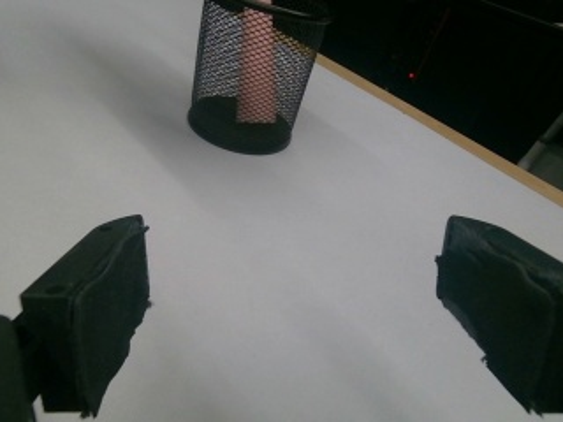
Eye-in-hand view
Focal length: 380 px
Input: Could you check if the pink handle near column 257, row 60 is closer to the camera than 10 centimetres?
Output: No
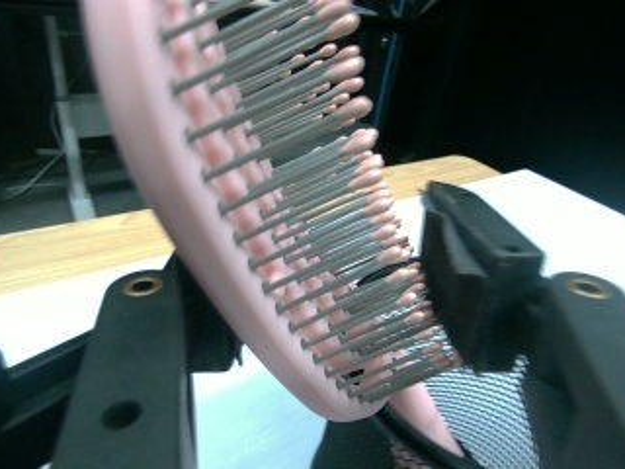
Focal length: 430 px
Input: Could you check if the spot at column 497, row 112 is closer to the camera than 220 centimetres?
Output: Yes
